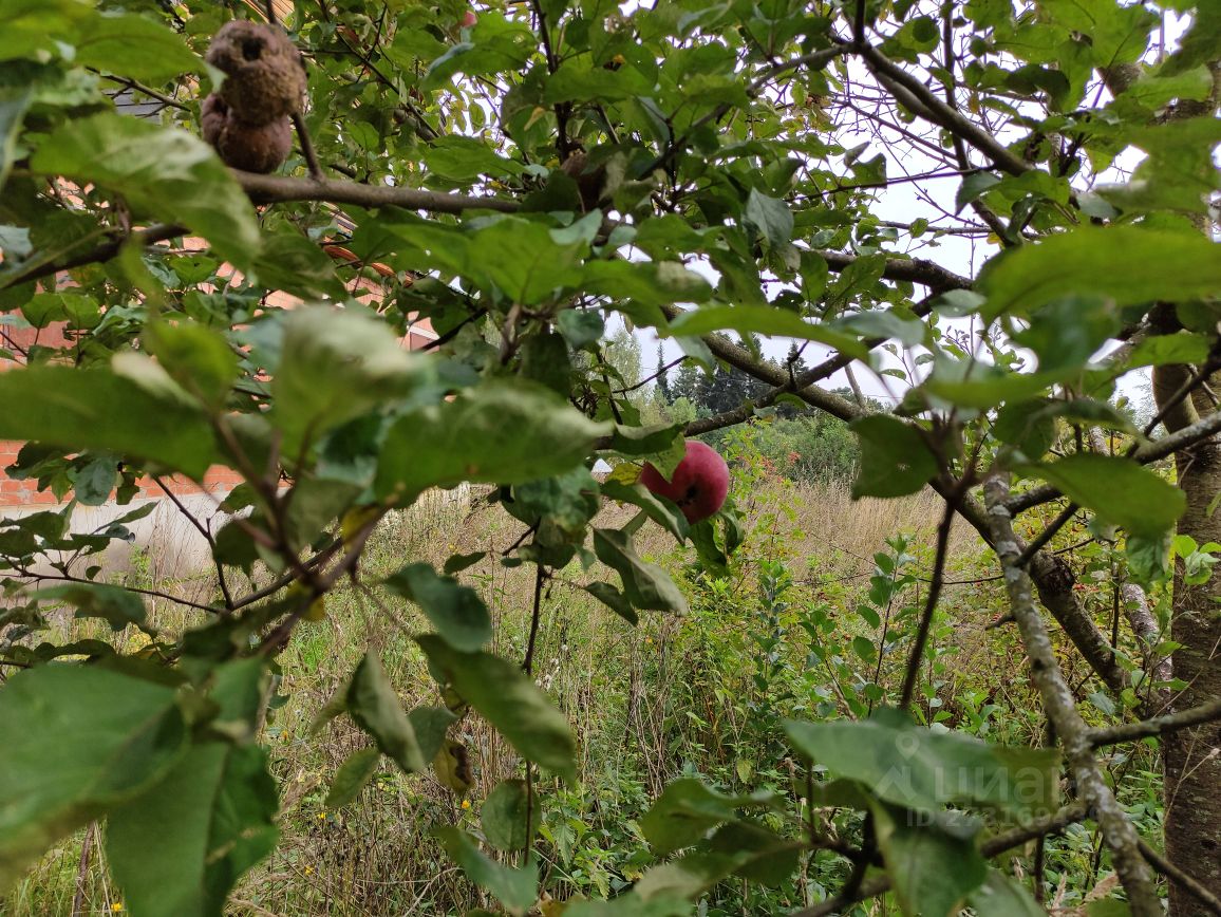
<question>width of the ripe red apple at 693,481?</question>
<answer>roughly 0.067 metres</answer>
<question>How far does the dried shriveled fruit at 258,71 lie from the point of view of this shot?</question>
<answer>I'd estimate 0.404 metres.</answer>
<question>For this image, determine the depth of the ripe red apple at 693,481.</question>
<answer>Roughly 0.692 metres from the viewpoint.</answer>
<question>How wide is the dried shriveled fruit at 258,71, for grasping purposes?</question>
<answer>About 0.042 metres, judging by the image.</answer>
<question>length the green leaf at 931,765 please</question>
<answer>Roughly 0.086 metres.</answer>
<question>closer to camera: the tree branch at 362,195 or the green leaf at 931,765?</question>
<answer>That's the green leaf.</answer>
